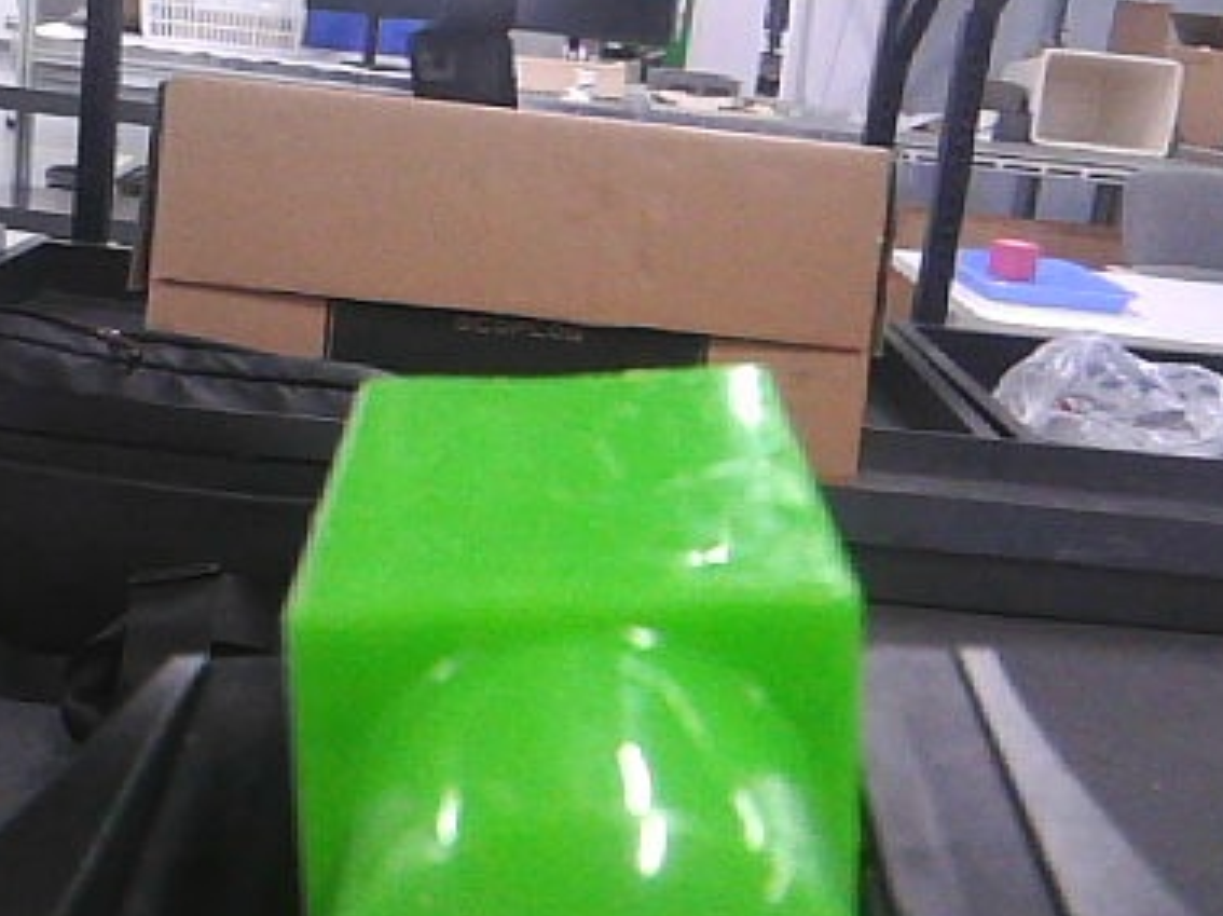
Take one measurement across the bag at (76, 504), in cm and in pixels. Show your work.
Real size: about 19.0 cm
Opposite edges: (43, 697), (107, 327)
Apparent size = sqrt((107 - 43)^2 + (697 - 327)^2) = 375 px
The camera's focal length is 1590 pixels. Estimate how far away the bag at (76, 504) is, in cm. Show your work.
Depth = focal length * real size / apparent size = 1590 * 19.0 / 375 = 80.6 cm
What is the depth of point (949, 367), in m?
1.724
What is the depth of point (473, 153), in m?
0.959
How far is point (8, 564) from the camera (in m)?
0.805
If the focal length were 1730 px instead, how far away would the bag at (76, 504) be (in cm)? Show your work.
Depth = focal length * real size / apparent size = 1730 * 19.0 / 375 = 87.7 cm
